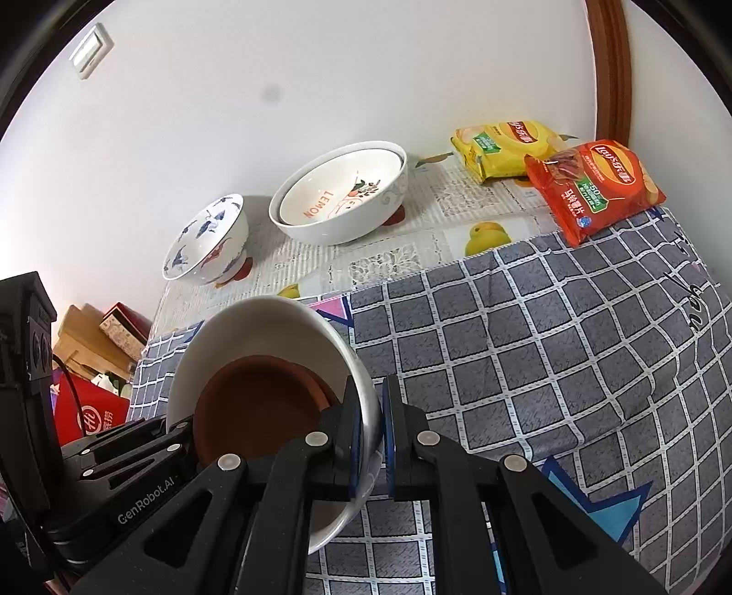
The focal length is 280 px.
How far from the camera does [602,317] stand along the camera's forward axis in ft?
0.627

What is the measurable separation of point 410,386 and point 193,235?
45.7 centimetres

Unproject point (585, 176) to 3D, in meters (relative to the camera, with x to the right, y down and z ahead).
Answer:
(0.234, -0.149, 0.217)

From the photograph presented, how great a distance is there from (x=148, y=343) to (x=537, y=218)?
0.639m

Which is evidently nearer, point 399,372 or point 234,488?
point 234,488

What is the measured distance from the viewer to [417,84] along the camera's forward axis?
31.7 centimetres

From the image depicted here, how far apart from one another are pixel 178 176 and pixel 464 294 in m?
0.504

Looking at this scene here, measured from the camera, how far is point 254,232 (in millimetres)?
464

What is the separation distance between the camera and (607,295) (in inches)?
7.80

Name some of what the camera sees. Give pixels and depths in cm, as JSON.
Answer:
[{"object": "brown dish", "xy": [261, 408], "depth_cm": 11.9}, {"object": "white bowl", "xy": [256, 324], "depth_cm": 14.1}]

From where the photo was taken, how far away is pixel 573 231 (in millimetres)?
225

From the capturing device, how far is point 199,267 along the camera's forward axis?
32.9 cm

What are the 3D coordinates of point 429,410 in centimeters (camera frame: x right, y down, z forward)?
(4.7, 8.0, 21.6)

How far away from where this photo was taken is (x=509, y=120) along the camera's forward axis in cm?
35.8

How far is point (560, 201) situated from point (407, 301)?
0.199 metres

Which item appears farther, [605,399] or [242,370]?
[605,399]

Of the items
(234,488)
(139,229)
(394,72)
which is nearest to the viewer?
(234,488)

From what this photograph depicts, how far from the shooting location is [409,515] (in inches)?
6.75
